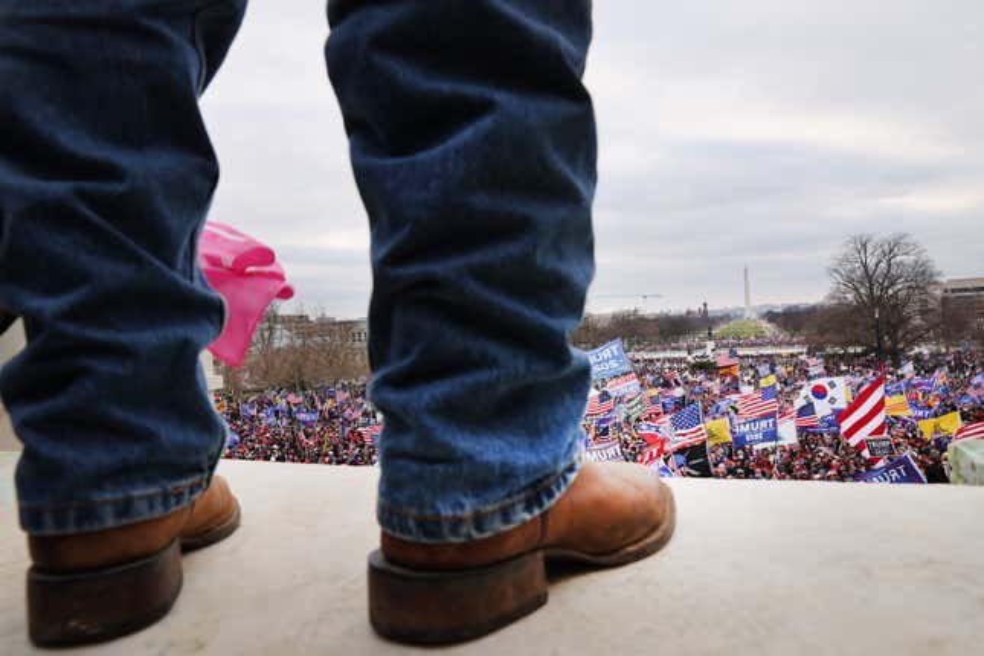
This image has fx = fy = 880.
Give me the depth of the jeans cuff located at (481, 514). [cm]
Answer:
56.4 centimetres
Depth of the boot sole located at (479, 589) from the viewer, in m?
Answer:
0.573 metres
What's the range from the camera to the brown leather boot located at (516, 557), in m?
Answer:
0.590 metres
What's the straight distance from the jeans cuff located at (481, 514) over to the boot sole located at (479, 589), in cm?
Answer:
5.2 centimetres
